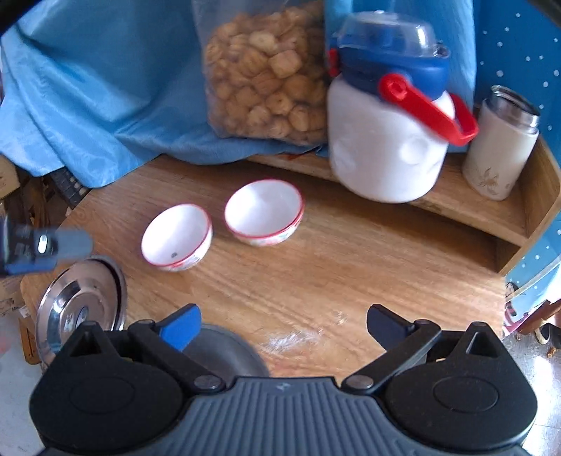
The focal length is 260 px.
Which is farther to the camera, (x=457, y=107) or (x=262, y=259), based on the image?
(x=262, y=259)

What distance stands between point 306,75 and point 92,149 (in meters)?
0.425

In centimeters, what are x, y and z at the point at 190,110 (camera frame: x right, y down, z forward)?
(-15.4, -21.9, 36.5)

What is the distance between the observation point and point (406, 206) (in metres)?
0.307

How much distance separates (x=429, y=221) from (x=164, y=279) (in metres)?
0.332

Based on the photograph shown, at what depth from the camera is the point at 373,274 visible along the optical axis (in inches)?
10.23

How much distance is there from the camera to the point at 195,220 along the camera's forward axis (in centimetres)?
29.5

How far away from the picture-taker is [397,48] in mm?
131

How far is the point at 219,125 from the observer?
297mm

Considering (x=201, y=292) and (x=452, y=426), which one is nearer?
(x=452, y=426)

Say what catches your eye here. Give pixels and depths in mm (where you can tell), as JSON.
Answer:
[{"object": "wooden table", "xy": [351, 267], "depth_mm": 268}, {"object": "blue cloth", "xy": [88, 105], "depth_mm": 321}, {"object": "steel plate", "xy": [82, 302], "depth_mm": 264}, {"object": "white flask", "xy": [501, 143]}]

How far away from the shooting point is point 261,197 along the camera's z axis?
12.12 inches

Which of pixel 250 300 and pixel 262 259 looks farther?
pixel 262 259

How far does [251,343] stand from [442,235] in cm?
24.9

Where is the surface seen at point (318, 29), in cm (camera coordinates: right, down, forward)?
(3.3, -20.7, 18.6)

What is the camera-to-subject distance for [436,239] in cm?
27.3

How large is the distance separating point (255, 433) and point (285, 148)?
11.13 inches

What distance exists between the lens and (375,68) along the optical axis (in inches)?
5.40
